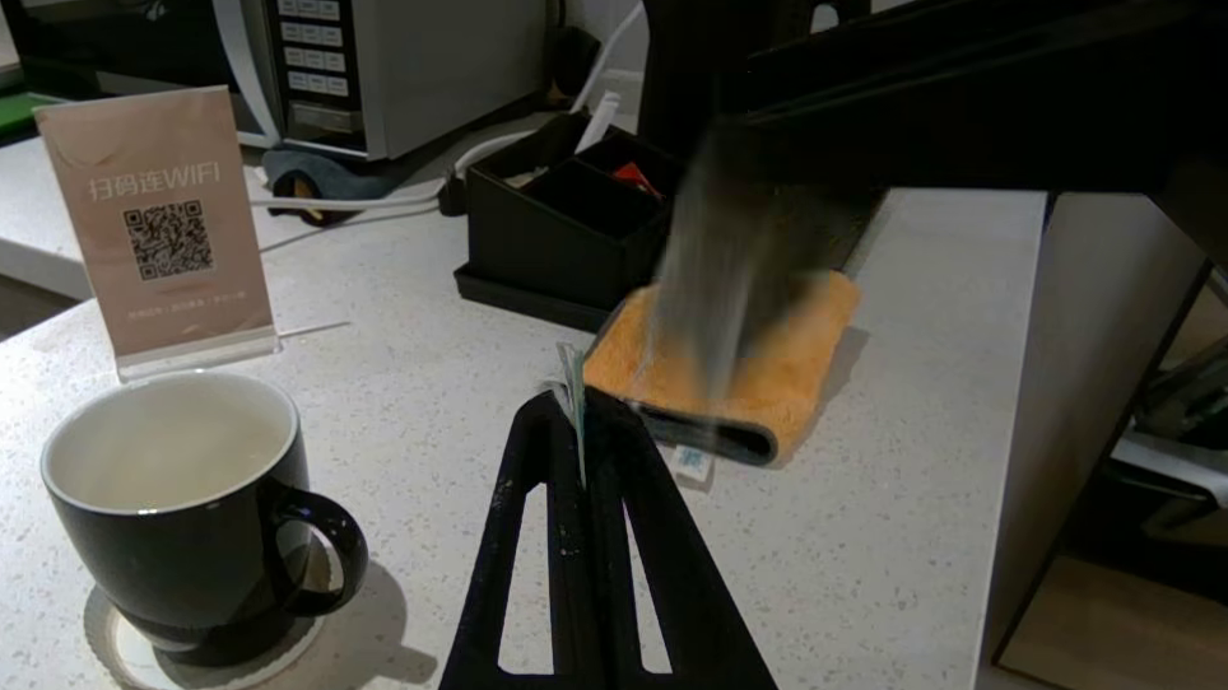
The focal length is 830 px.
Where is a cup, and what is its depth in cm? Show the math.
Location: (172, 464)
Edge pixels: (136, 382), (271, 644)
Apparent size = sqrt((271 - 136)^2 + (644 - 382)^2) = 295 px
Real size: about 11.9 cm
Depth = focal length * real size / apparent size = 830 * 11.9 / 295 = 33.5 cm
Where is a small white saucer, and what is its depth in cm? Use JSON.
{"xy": [143, 670], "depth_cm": 33.5}
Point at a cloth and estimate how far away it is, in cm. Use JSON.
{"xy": [749, 428], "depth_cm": 43.7}
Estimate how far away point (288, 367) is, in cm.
51.9
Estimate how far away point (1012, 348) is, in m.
0.537
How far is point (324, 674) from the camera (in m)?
0.336
